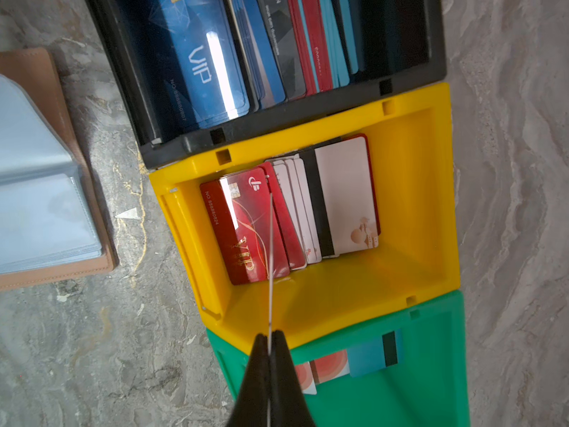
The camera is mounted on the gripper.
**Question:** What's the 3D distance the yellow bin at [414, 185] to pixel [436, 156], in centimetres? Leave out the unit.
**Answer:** 2.5

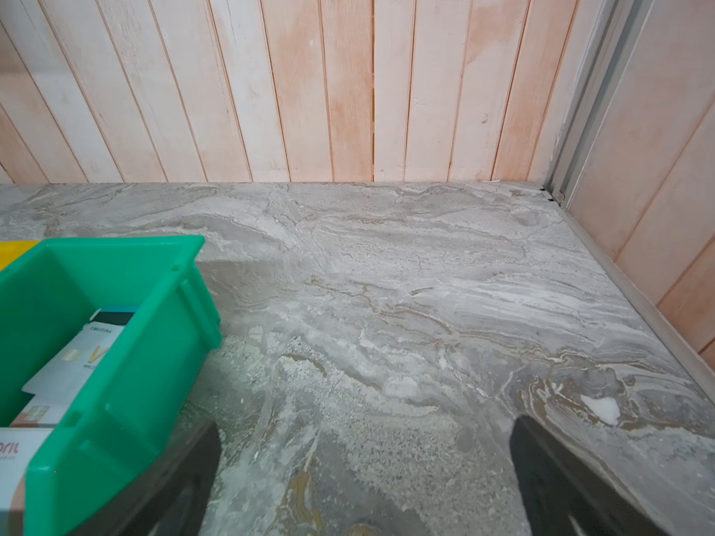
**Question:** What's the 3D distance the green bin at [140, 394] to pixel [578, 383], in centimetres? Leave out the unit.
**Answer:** 27.8

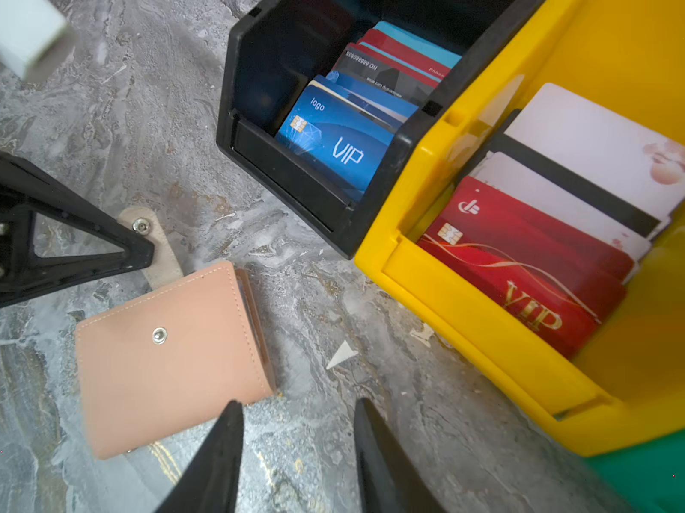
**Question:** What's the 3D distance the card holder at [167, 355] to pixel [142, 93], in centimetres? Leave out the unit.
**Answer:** 23.6

